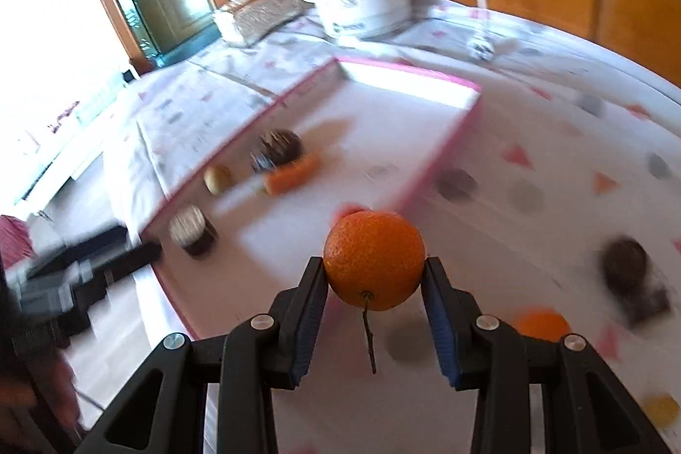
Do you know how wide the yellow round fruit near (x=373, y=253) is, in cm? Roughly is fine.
about 4 cm
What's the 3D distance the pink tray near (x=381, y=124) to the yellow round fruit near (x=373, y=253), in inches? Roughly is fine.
about 8 in
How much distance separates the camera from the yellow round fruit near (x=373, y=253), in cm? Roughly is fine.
about 11 cm
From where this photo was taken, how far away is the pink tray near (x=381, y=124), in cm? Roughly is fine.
about 28 cm
